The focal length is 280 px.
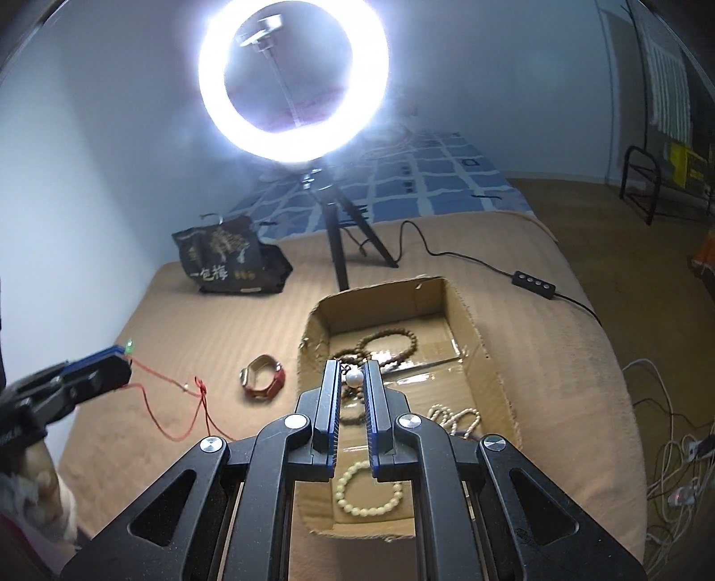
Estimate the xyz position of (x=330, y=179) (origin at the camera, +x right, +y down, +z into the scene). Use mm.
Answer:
(-30, -161, 352)

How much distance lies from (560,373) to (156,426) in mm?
559

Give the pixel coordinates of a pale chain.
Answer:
(456, 420)

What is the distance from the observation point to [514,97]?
103.6cm

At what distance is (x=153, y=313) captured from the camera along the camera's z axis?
543 mm

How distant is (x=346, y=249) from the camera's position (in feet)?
1.744

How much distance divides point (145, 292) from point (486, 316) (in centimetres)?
82.9

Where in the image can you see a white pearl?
(354, 378)

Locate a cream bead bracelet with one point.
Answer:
[363,511]

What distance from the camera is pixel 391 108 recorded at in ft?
2.797

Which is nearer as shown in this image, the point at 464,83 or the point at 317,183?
the point at 317,183

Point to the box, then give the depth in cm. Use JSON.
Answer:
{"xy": [487, 362], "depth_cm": 22.5}

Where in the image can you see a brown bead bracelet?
(393, 347)

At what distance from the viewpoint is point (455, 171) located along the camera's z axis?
2.530 ft

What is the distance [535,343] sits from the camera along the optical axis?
0.281 meters

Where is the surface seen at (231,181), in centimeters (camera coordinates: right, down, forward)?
(-51.1, -49.1, 101.5)

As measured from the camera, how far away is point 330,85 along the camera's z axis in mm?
243

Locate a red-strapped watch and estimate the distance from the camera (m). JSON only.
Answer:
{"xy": [263, 376], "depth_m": 0.348}

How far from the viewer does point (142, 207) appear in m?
0.606

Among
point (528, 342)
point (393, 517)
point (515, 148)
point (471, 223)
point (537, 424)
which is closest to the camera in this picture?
point (393, 517)

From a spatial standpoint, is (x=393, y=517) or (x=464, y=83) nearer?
(x=393, y=517)

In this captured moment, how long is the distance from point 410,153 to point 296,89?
0.865m

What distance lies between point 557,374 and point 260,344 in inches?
15.89
